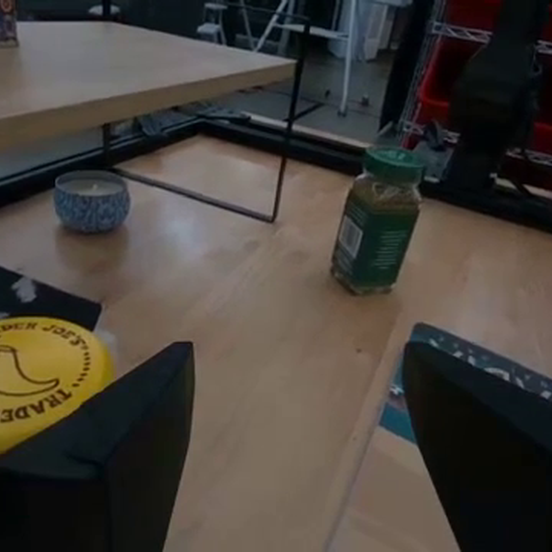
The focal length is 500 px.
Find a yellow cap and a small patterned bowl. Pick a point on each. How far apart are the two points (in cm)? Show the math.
Yellow cap: pixel (14, 373), depth ≈ 11.8 cm
Small patterned bowl: pixel (89, 190), depth ≈ 40.9 cm
Gap in the image plane ≈ 12.4 cm
Depth gap = 40.9 - 11.8 = 29.1 cm
Distance = sqrt(gap in the image plane^2 + depth gap^2) = sqrt(12.4^2 + 29.1^2) = 31.6 cm
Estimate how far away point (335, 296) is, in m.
0.383
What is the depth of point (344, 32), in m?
4.614
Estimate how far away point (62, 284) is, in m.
0.343
